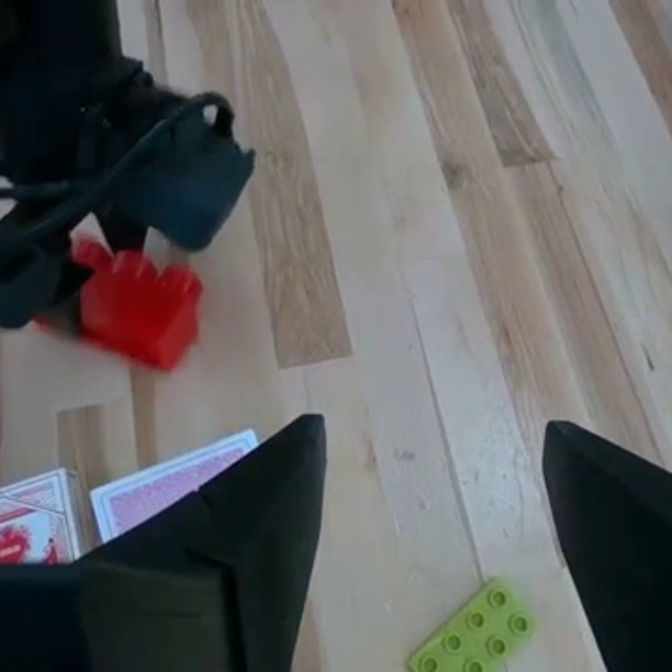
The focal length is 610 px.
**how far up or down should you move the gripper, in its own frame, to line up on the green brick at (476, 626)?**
Go 0.198 metres down.

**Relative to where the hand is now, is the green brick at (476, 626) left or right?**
Right for the green brick at (476, 626).

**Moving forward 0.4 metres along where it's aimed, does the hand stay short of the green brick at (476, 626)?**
no

